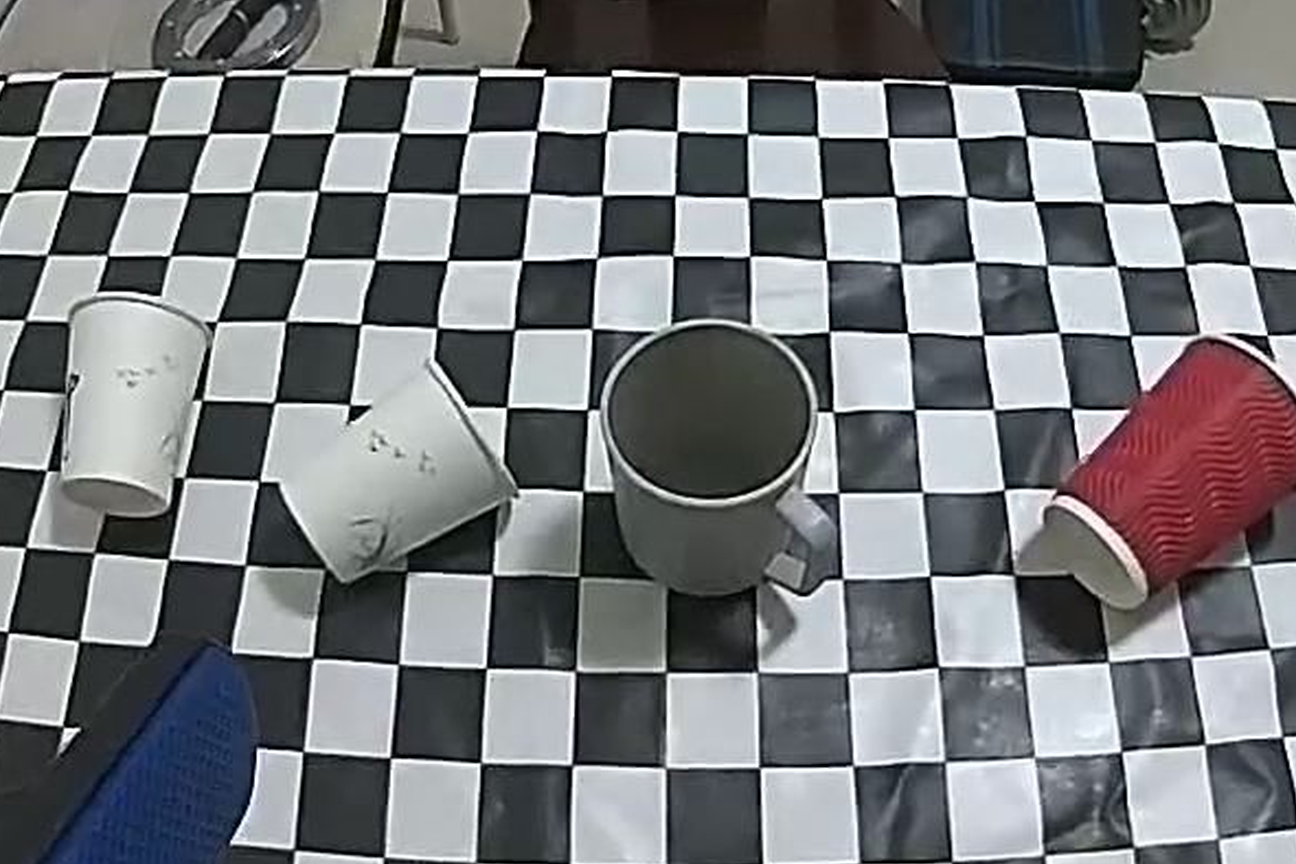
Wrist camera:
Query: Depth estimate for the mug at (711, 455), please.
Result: It's 54.8cm away.
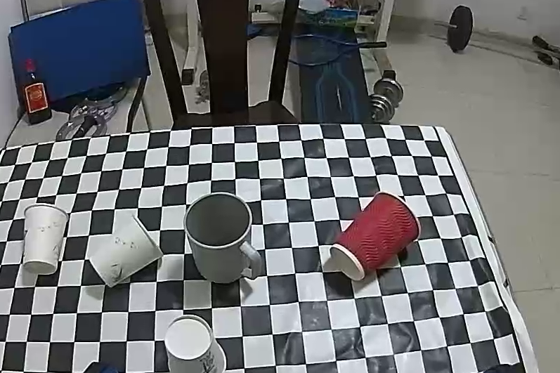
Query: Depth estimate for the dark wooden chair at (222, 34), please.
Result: It's 100.7cm away.
